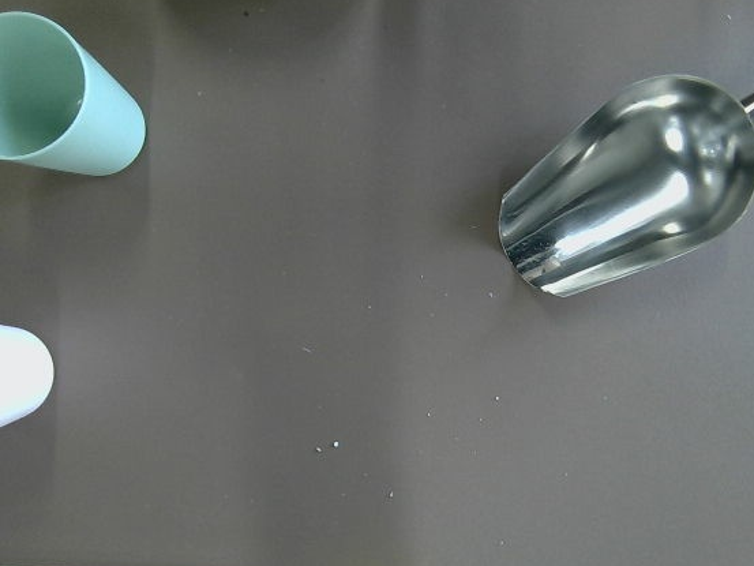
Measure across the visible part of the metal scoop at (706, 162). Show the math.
Physical size: about 9.1 cm
Edge pixels: (645, 81), (744, 213)
Apparent size = sqrt((744 - 645)^2 + (213 - 81)^2) = 165 px
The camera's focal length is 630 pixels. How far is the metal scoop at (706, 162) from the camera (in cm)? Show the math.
Distance = focal length * physical size / apparent size = 630 * 9.1 / 165 = 34.7 cm
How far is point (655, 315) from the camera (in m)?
0.39
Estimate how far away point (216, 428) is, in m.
0.39
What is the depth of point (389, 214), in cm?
39.2
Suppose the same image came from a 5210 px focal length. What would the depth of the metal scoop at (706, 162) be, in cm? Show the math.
Distance = focal length * physical size / apparent size = 5210 * 9.1 / 165 = 287.3 cm
